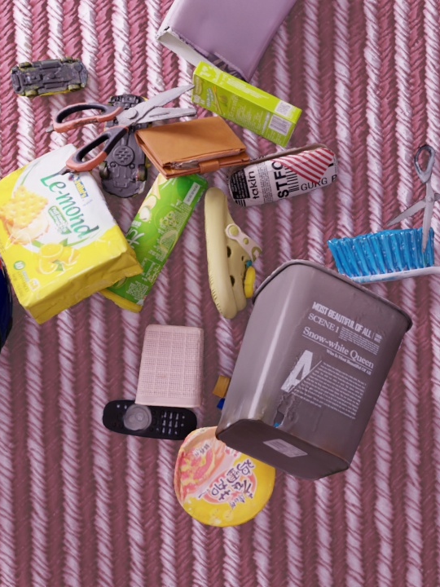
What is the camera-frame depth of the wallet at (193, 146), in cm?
104.5
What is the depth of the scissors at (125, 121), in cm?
102.8
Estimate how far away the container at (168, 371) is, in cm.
106.4
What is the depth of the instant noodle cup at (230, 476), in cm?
106.2
